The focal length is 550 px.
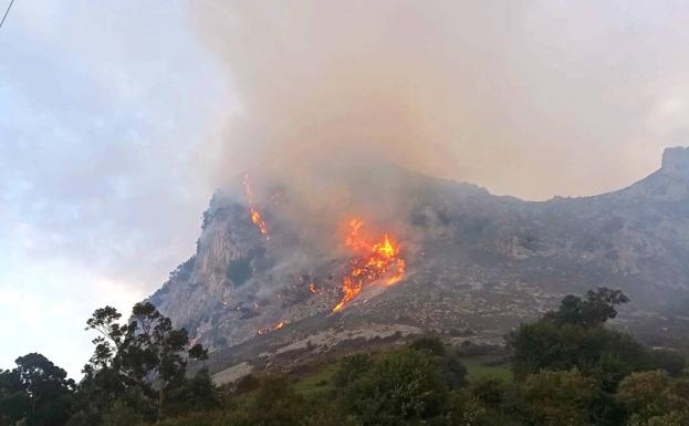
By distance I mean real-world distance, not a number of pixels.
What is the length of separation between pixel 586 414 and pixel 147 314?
174 feet

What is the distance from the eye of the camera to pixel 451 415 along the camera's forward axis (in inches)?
1598

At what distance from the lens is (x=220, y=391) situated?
224 feet

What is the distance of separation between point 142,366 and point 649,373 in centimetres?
5815

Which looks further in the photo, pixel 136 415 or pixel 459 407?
pixel 136 415

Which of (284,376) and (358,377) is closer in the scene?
(284,376)

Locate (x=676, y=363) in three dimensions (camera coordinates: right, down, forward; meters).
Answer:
(46.88, 21.25, 77.25)

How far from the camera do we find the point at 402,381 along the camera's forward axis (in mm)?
42406

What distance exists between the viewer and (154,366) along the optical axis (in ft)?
233

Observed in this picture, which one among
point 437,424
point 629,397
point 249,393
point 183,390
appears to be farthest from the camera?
point 249,393

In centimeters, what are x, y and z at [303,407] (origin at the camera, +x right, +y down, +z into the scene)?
(-291, 1386, 3894)

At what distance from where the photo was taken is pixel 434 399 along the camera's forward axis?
4175 centimetres

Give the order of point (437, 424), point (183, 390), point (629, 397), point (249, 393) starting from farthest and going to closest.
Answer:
point (249, 393) > point (183, 390) > point (629, 397) > point (437, 424)

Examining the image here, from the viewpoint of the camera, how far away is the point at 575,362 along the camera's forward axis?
245 ft

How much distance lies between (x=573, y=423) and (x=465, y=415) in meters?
12.8

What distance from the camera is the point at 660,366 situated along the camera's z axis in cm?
7512

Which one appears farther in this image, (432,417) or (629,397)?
(629,397)

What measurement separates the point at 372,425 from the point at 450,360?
36340mm

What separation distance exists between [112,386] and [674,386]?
63.6m

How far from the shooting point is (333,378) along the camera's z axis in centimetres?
6228

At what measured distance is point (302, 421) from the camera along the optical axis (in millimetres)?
35938

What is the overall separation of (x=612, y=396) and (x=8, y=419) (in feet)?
244

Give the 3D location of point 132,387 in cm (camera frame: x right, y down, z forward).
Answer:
(-2721, 2239, 7006)
